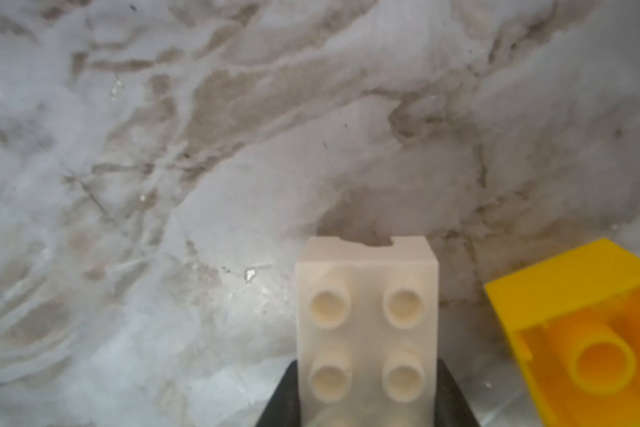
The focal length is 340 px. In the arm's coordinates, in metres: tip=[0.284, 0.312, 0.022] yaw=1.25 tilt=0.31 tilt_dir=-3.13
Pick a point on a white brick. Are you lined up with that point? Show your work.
White brick: pixel (366, 356)
Where the gripper would land: (370, 379)
Offset right in the picture ≈ 0.000 m
Offset up in the picture ≈ 0.018 m
Picture right, in the arm's axes = (cos(yaw), sin(yaw)) = (cos(1.25), sin(1.25)) = (0.315, 0.949)
Picture up, in the arm's axes = (-sin(yaw), cos(yaw)) = (-0.949, 0.315)
Move = offset right · picture right + offset up · picture up = 0.000 · (0.315, 0.949) + 0.018 · (-0.949, 0.315) = (-0.017, 0.006) m
Goal = tip + move = (0.284, 0.312) + (-0.017, 0.006) = (0.267, 0.318) m
Length of the move = √((-0.017)² + 0.006²) = 0.018 m
Lined up (within 0.02 m)? 0.018 < 0.02, so yes
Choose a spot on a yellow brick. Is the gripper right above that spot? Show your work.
Yellow brick: pixel (596, 345)
Where the gripper would land: (370, 379)
Offset right in the picture ≈ 0.051 m
Offset up in the picture ≈ 0.022 m
Picture right, in the arm's axes = (cos(yaw), sin(yaw)) = (cos(1.25), sin(1.25)) = (0.315, 0.949)
Picture up, in the arm's axes = (-sin(yaw), cos(yaw)) = (-0.949, 0.315)
Move = offset right · picture right + offset up · picture up = 0.051 · (0.315, 0.949) + 0.022 · (-0.949, 0.315) = (-0.005, 0.055) m
Goal = tip + move = (0.284, 0.312) + (-0.005, 0.055) = (0.279, 0.367) m
Length of the move = √((-0.005)² + 0.055²) = 0.055 m
Lined up (within 0.02 m)? 0.055 ≥ 0.02, so no
